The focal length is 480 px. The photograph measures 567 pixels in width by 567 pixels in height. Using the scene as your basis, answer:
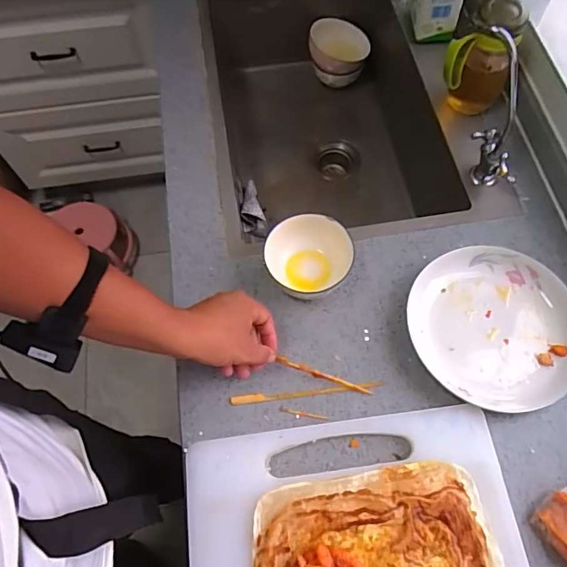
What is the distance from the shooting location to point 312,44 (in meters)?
1.00

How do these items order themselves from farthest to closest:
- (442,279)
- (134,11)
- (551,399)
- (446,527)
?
(134,11) > (442,279) > (551,399) > (446,527)

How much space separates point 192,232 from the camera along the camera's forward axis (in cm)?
70.8

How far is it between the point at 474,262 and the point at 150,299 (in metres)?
0.43

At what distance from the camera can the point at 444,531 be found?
49.8 centimetres

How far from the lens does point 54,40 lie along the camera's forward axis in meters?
1.17

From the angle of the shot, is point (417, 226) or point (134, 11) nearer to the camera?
point (417, 226)

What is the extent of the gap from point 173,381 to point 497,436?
98.1 centimetres

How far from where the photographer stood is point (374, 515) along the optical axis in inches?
20.04

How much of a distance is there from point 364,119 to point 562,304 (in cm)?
59.3

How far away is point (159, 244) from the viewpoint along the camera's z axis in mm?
1687

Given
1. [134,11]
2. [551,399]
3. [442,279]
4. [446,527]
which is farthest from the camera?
[134,11]

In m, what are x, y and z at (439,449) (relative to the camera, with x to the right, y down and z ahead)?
(0.185, 0.197, 0.554)

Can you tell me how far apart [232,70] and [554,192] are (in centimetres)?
72.1

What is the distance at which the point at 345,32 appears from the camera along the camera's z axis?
1027mm

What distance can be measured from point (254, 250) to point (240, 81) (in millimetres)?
552

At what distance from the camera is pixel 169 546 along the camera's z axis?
1202mm

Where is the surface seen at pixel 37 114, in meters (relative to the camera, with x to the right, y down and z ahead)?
(-0.674, -0.463, 1.343)

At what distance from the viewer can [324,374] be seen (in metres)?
0.59

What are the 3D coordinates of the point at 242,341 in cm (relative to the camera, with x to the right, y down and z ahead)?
(-4.4, 6.4, 51.6)

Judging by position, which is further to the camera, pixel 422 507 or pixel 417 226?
pixel 417 226

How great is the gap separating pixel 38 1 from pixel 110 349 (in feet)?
2.88

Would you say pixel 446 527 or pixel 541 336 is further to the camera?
pixel 541 336
